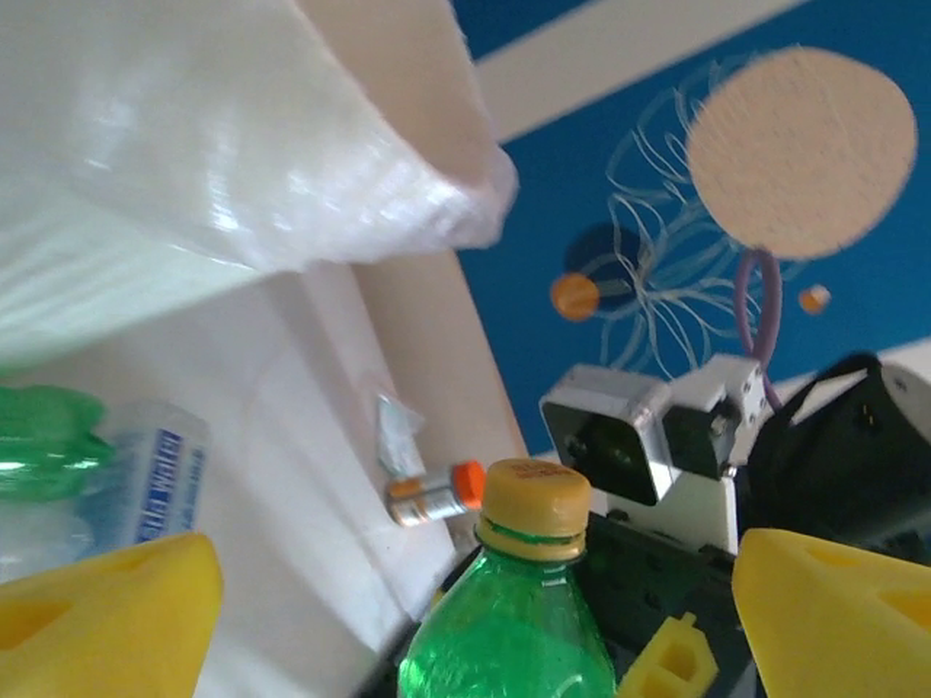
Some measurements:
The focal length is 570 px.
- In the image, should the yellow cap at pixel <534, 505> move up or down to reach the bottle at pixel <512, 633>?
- down
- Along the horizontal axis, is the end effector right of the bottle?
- nope
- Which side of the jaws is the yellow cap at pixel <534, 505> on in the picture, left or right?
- right
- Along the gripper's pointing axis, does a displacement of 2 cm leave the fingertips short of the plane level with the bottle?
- yep
